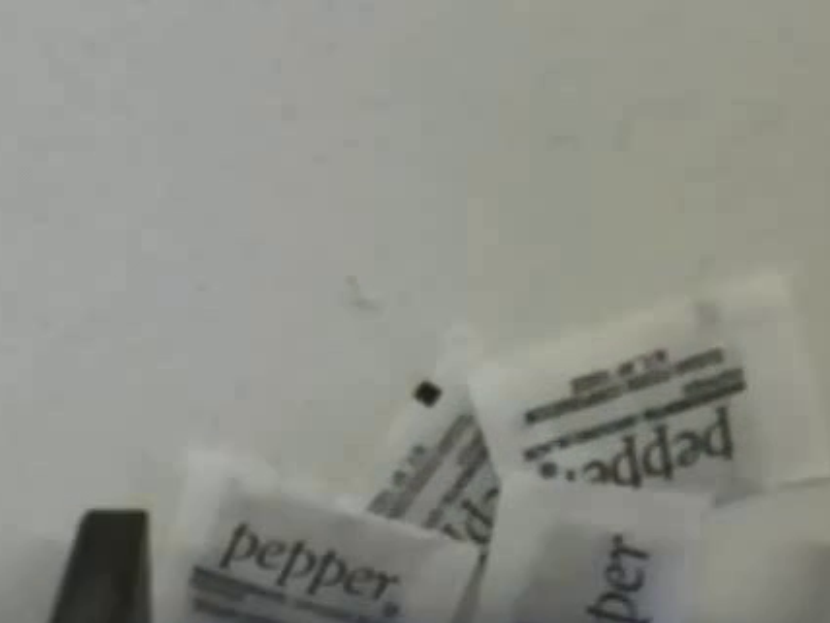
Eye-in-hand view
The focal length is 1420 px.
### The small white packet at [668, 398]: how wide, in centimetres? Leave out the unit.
2.2

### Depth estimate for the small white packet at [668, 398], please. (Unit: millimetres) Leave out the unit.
170

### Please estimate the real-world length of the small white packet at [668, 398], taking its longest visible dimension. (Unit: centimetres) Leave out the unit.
3.8

